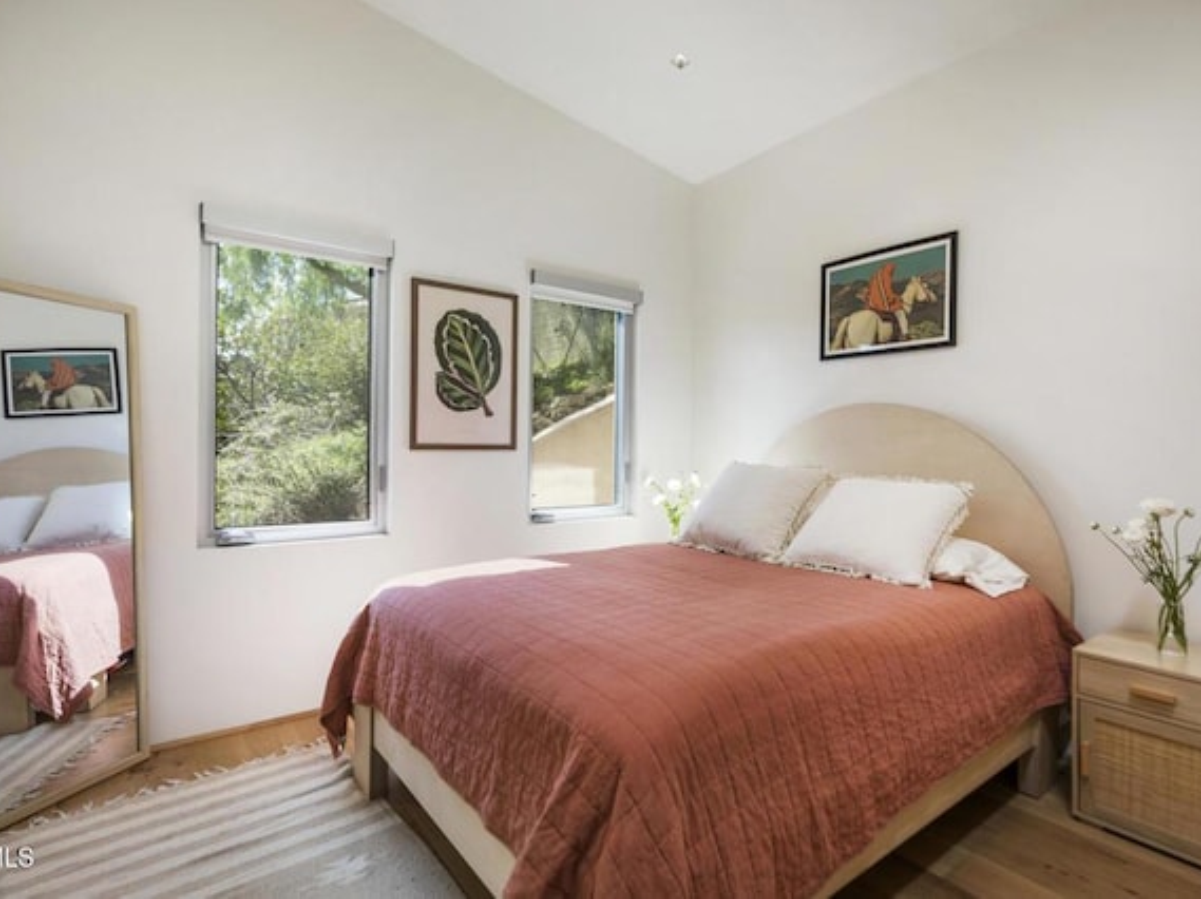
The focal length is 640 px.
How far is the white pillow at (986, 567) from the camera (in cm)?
222.3
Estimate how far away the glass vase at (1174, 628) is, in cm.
194.3
